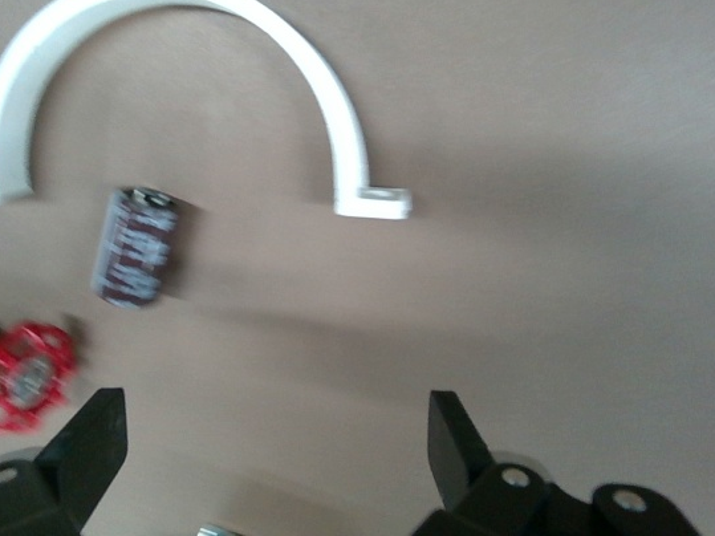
Which is nearer to bumping into the bottom border of the picture: the electrolytic capacitor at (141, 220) or the white curved clip?
Options: the white curved clip | the electrolytic capacitor
Answer:
the electrolytic capacitor
Suppose the gripper grabbed at its current spot and missed the white curved clip; from the camera's view, was the white curved clip to the right or left of the miss?
Options: right | left
Answer:
left
If I draw an arrow from the gripper to the electrolytic capacitor, does it point left or right?
Options: right | left
Answer:
left
If the white curved clip must leave the photo by the nearest side, which way does it travel, left or right?
Options: right | left
Answer:
left
For a person standing where the camera is and facing the same way, which hand, left or right, is nearer to the electrolytic capacitor?
Options: left | right
Answer:
left
